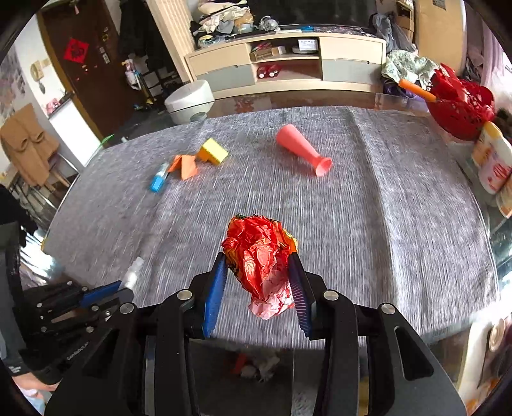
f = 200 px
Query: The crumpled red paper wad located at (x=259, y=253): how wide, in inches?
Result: About 1.6 inches.
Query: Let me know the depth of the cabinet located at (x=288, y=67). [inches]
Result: The depth is 52.4 inches.
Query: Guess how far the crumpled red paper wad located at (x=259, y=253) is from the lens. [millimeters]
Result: That's 106 millimeters.
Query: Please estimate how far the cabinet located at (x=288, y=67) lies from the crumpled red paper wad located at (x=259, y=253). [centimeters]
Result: Roughly 175.9 centimeters.
